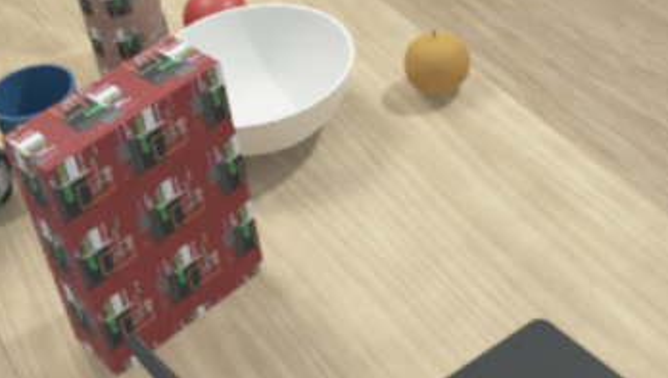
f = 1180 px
The camera depth at the bowl at pixel x=277, y=70 is 1181 millimeters.
The box at pixel x=139, y=200 has a depth from the camera of 856 millimeters.
The spot at x=500, y=8 sits 2558 millimeters from the camera.
